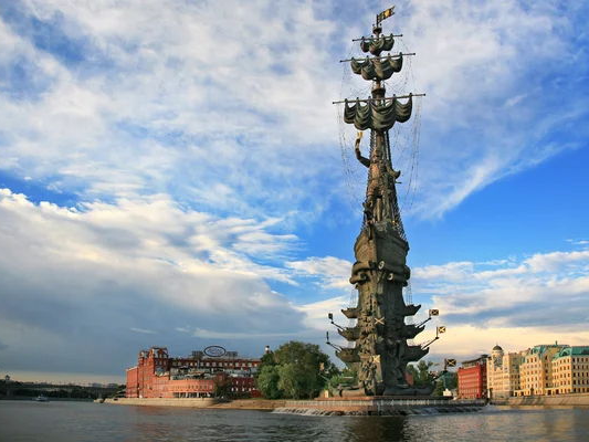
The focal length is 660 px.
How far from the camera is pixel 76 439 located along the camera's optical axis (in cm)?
5178

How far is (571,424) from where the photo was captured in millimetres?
61406

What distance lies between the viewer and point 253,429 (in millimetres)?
61857

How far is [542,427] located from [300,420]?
1072 inches

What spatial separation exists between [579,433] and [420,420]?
72.4 feet

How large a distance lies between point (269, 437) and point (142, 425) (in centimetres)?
2389

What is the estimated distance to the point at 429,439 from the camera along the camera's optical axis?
4730cm

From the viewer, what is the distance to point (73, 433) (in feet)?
191

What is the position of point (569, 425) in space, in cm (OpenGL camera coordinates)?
(2510, -1870, -5988)

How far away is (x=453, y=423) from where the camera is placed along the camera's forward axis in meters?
65.3

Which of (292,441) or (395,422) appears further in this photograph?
(395,422)

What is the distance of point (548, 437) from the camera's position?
158 feet

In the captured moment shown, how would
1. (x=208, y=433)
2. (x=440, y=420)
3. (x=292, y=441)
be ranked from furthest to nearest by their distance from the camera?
(x=440, y=420) > (x=208, y=433) > (x=292, y=441)

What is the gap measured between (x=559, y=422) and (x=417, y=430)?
18.9m

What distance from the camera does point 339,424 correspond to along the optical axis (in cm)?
6489

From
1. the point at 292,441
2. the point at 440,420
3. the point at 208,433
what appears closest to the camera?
the point at 292,441

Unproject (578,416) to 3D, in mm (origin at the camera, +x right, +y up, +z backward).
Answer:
(34103, -23425, -78817)

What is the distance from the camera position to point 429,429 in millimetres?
57218

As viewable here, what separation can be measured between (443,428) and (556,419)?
67.9ft

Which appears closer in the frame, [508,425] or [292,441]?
[292,441]

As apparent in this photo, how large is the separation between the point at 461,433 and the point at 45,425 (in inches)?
1686

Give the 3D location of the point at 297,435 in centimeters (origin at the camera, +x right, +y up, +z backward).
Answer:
(27, -1700, -5216)

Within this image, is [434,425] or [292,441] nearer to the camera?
[292,441]
